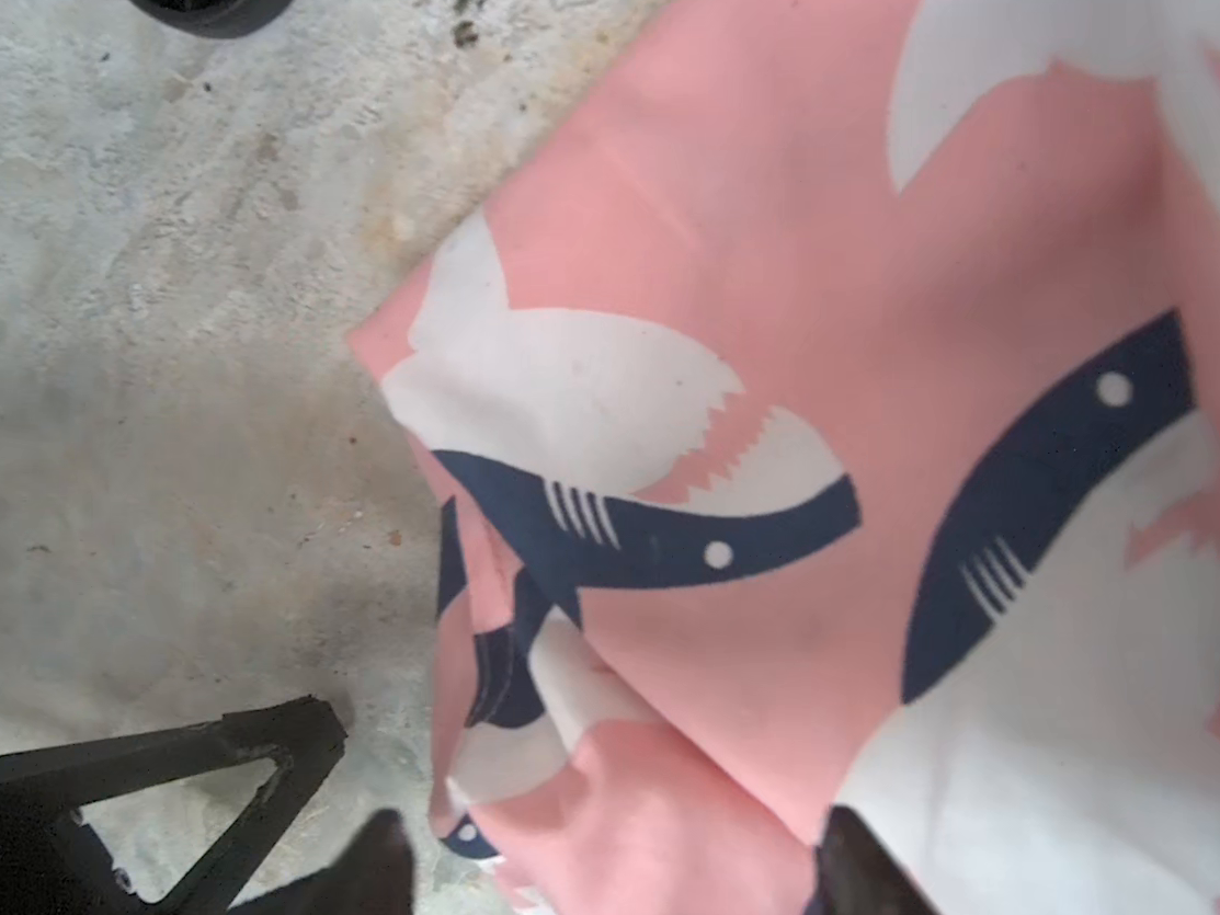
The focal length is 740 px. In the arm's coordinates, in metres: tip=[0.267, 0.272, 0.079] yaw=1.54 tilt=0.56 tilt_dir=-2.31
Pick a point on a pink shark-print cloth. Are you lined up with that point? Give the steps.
Pink shark-print cloth: pixel (1034, 391)
Going straight down, the gripper lands at: (718, 659)
Error right in the image ≈ 0.053 m
Error up in the image ≈ 0.053 m
Image right, in the arm's axes = (cos(yaw), sin(yaw)) = (cos(1.54), sin(1.54)) = (0.031, 1.000)
Image up, in the arm's axes = (-sin(yaw), cos(yaw)) = (-1.000, 0.031)
Move = error right · image right + error up · image up = 0.053 · (0.031, 1.000) + 0.053 · (-1.000, 0.031) = (-0.051, 0.055) m
Goal = tip + move = (0.267, 0.272) + (-0.051, 0.055) = (0.216, 0.327) m
Distance to move = √((-0.051)² + 0.055²) = 0.075 m
Lined up (within 0.02 m)? 0.075 ≥ 0.02, so no
